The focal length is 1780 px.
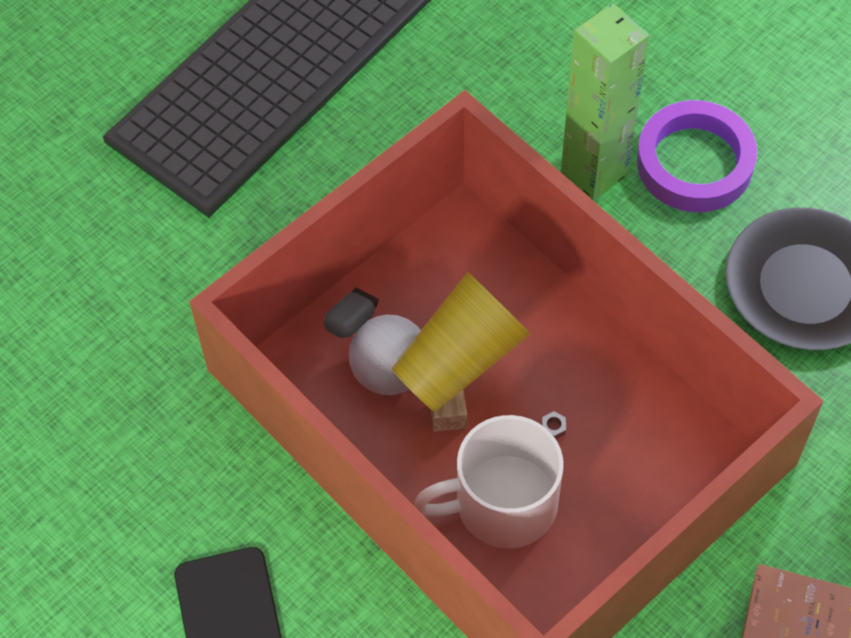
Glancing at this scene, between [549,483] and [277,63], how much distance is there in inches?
19.06

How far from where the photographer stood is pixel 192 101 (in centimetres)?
162.7

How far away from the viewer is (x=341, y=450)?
4.412ft

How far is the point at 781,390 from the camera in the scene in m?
1.37

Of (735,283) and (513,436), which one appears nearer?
(513,436)

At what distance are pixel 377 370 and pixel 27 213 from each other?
374 millimetres

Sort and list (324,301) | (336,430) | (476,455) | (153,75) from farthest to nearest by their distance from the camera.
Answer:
(153,75), (324,301), (476,455), (336,430)

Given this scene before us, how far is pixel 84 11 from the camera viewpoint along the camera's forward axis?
1700 millimetres

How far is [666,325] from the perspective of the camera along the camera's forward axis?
4.784 ft

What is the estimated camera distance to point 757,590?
139.7 cm

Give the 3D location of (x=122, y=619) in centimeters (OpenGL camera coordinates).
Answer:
(-24.0, -23.8, -140.8)

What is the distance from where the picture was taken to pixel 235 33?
1.67 meters

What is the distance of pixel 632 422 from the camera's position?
1481 millimetres

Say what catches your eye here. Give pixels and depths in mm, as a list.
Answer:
- plate (794,277): 1544 mm
- nut (557,420): 1477 mm

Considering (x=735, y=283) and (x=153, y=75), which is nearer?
(x=735, y=283)

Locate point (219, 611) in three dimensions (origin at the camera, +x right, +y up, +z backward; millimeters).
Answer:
(-162, -231, -1402)

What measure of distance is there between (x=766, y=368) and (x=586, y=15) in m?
0.47

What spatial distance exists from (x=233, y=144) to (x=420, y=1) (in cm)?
23.5
